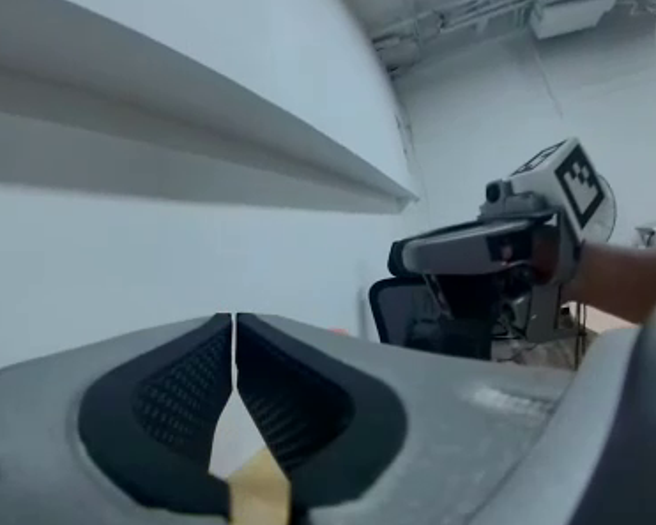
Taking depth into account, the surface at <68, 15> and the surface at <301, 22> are sixty-nine centimetres apart.
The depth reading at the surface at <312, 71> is fifty-eight centimetres.
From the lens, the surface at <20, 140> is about sixteen centimetres away.
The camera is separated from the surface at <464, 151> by two hundred sixty-seven centimetres.
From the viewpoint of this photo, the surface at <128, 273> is thirty-three centimetres away.
